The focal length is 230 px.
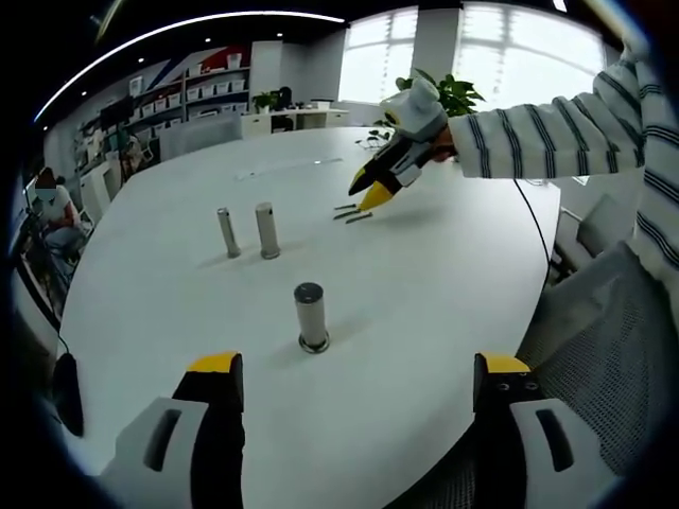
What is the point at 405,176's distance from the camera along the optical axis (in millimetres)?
284

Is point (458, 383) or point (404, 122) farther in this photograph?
point (404, 122)

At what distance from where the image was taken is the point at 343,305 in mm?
216

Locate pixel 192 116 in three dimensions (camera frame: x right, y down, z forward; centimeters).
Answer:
(-341.2, -302.0, 308.3)

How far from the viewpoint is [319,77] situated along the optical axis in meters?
3.553

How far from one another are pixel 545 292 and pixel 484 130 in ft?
0.834

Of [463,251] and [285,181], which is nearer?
[463,251]

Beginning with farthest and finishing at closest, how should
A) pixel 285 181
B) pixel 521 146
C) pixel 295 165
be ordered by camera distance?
1. pixel 295 165
2. pixel 285 181
3. pixel 521 146

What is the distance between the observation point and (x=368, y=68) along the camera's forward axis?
2.685 meters

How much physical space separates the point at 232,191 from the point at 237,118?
0.756 meters

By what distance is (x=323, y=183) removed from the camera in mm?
443

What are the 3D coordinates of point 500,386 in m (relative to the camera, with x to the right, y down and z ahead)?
(0.060, 0.052, 0.067)

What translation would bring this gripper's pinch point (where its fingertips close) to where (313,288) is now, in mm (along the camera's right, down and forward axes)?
(-30, -39, 30)

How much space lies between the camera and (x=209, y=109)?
10.644ft

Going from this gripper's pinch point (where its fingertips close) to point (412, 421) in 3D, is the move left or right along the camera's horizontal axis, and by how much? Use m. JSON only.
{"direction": "right", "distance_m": 0.040}

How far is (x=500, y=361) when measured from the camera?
0.085 metres

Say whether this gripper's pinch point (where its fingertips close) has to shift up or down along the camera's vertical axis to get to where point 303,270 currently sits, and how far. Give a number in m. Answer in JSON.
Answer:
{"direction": "up", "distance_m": 0.045}

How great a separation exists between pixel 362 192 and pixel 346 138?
60.3 centimetres

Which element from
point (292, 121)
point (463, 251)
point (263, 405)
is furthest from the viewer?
point (292, 121)

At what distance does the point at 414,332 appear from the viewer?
0.651ft

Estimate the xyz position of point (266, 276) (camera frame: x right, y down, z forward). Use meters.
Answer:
(-0.096, 0.019, 0.235)

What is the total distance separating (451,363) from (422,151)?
0.828 ft

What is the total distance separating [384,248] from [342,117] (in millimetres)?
3411

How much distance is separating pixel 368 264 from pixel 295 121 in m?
4.235

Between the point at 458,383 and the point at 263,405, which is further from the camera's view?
the point at 458,383

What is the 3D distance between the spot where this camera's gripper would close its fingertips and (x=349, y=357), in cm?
6.4

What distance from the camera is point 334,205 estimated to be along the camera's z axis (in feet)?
1.222
